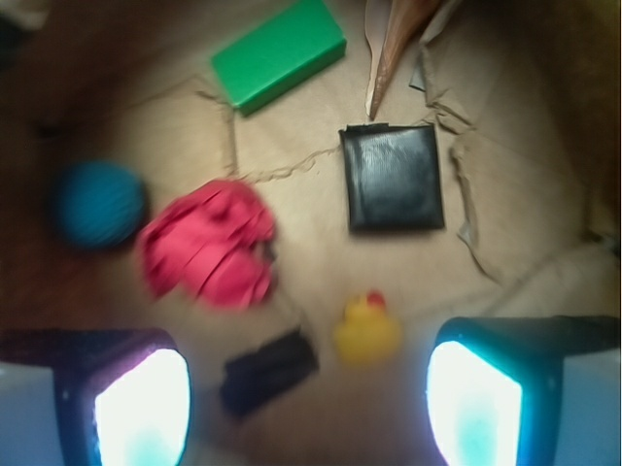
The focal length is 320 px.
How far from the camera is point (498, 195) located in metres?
0.154

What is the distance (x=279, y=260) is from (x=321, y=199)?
0.038 meters

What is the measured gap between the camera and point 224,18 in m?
0.159

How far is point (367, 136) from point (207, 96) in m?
0.086

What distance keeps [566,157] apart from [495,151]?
3.7 centimetres

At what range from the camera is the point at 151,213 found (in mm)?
167

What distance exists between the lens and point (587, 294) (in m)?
0.140

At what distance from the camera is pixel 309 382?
165 mm

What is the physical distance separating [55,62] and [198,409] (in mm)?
187

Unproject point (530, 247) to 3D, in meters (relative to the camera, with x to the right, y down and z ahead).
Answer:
(0.116, 0.005, 0.152)

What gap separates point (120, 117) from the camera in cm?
16.7

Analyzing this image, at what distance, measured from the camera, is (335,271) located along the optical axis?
163 millimetres

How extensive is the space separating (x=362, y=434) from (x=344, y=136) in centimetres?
15.0

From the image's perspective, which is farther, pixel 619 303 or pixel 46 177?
pixel 46 177

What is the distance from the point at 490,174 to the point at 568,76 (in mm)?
60

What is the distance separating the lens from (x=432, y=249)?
158 millimetres

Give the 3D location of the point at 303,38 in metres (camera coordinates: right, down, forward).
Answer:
(0.004, -0.094, 0.147)

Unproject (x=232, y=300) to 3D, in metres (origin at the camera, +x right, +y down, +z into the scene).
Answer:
(-0.024, 0.024, 0.124)

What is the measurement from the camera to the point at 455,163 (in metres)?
0.155
